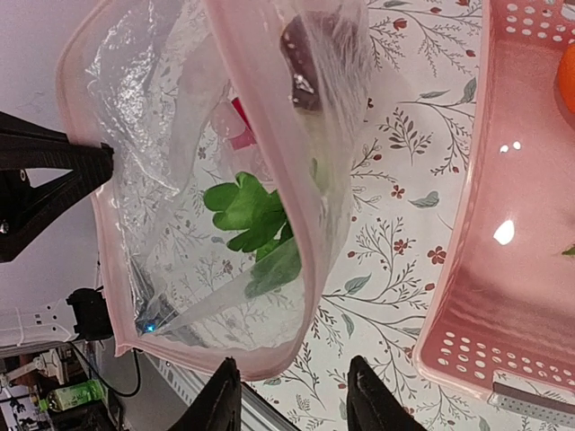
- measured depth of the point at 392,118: 10.6 inches
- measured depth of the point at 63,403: 22.7 inches
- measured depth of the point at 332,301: 12.0 inches
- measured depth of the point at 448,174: 9.5 inches
